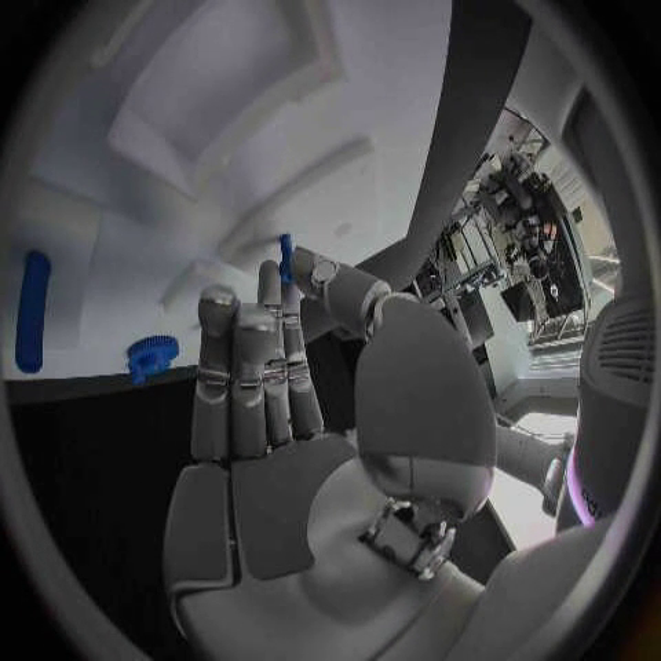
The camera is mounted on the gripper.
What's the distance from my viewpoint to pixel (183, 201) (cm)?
Roughly 6.7 cm from the viewpoint.
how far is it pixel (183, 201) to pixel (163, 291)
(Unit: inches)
Approximately 2.8 in.
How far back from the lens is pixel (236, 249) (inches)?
About 4.6 in.
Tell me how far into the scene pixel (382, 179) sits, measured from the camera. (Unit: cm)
I'd estimate 11.5 cm.
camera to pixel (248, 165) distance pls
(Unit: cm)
7.1 cm.
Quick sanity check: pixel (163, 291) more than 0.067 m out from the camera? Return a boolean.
true
